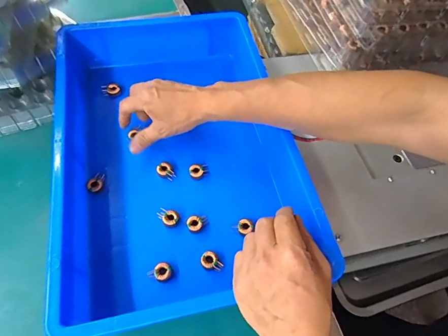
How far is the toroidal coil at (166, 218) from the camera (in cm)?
42.0
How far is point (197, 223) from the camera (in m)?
0.413
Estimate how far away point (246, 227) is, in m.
0.416
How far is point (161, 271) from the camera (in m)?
0.374
